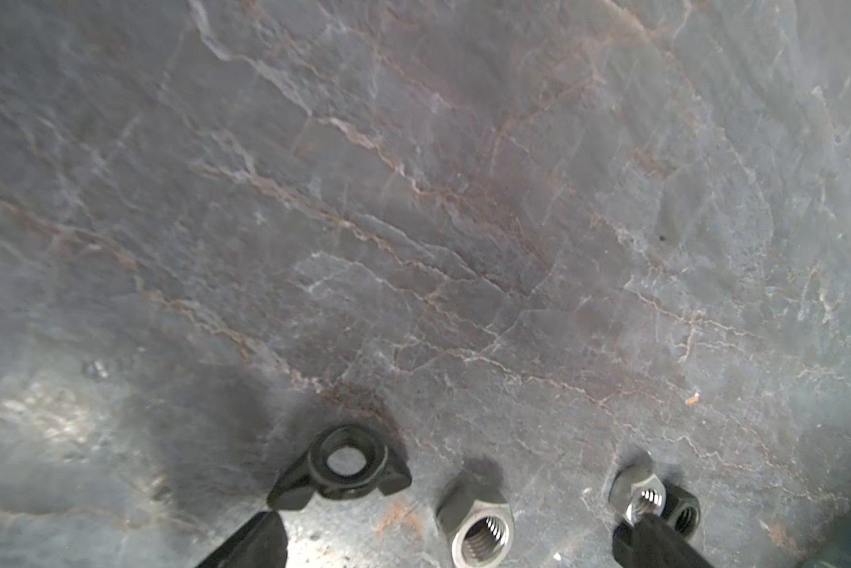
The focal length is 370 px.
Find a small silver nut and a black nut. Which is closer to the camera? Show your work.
Small silver nut: at (474, 516), depth ≈ 11.9 cm
Black nut: at (683, 505), depth ≈ 16.3 cm
Depths: 11.9 < 16.3
Closer to the camera: small silver nut
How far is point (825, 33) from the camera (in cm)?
16.9
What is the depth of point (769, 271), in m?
0.180
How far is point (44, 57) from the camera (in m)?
0.076
